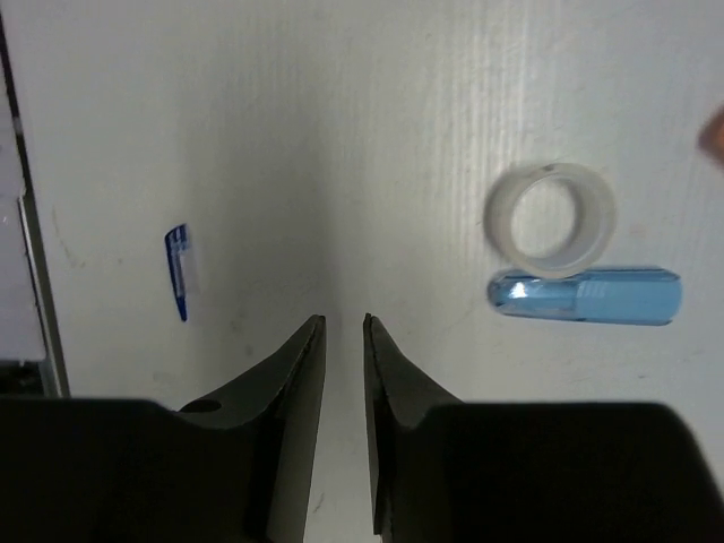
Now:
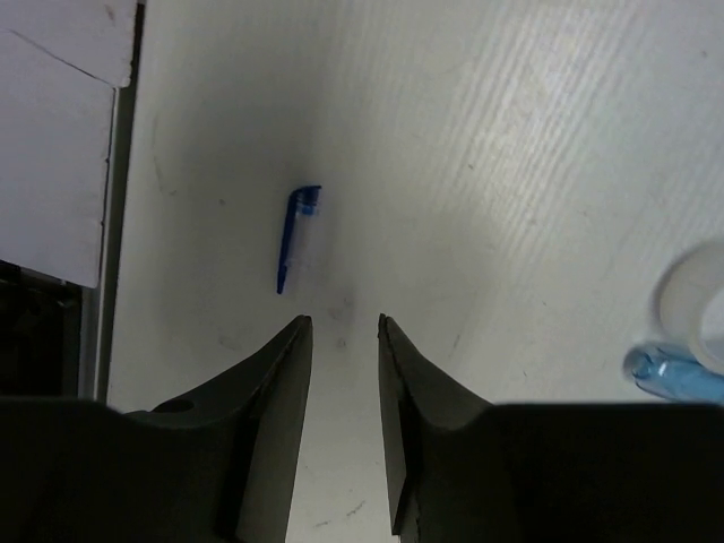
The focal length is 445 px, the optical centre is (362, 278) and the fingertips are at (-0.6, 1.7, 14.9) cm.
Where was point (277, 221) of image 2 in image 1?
[164, 263]
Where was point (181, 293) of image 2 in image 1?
[112, 344]
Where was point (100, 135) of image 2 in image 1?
[15, 236]
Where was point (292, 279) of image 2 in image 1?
[190, 307]
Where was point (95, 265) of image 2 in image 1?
[40, 341]
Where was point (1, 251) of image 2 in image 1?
out of view
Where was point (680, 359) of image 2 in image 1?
[524, 278]
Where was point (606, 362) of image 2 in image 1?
[474, 300]
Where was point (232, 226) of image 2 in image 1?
[132, 277]
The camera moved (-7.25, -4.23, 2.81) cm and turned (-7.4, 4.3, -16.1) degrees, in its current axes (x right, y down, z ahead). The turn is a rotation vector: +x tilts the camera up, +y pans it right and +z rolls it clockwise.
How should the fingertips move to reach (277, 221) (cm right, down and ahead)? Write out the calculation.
Match in image 1: (164, 263)
Lens distortion: small
With the camera's turn undone = (164, 263) rotated by (7.4, -4.3, 16.1) degrees = (139, 141)
Parallax in x = 139 - 277 = -138 px
Pixels from centre = 139 - 362 = -223 px
Depth = (focal length * move right - pixels from centre * move ahead) / parallax = (445 * (-7.25) - (-223) * 2.81) / (-138) = (-3226.25 - (-626.63)) / (-138) = -2599.62 / (-138) = 18.8 cm
Right of the camera = (x - centre x) * depth / focal length = (277 - 362) * 18.8 / 445 = -3.6 cm
Down from the camera = (y - centre y) * depth / focal length = (221 - 278) * 18.8 / 445 = -2.4 cm
Offset = (right, down, depth) - fingertips = (-3.6, -2.4, 18.8) - (-0.6, 1.7, 14.9) = (-3.0, -4.1, 3.9) cm
Would the fingertips close on that exact spot? no
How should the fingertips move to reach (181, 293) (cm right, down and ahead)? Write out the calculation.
Match in image 1: (112, 344)
Lens distortion: small
With the camera's turn undone = (112, 344) rotated by (7.4, -4.3, 16.1) degrees = (66, 209)
Parallax in x = 66 - 181 = -115 px
Pixels from centre = 66 - 362 = -296 px
Depth = (focal length * move right - pixels from centre * move ahead) / parallax = (445 * (-7.25) - (-296) * 2.81) / (-115) = (-3226.25 - (-831.76)) / (-115) = -2394.49 / (-115) = 20.8 cm
Right of the camera = (x - centre x) * depth / focal length = (181 - 362) * 20.8 / 445 = -8.5 cm
Down from the camera = (y - centre y) * depth / focal length = (293 - 278) * 20.8 / 445 = 0.7 cm
Offset = (right, down, depth) - fingertips = (-8.5, 0.7, 20.8) - (-0.6, 1.7, 14.9) = (-7.9, -1.0, 5.9) cm
Would the fingertips close on that exact spot? no
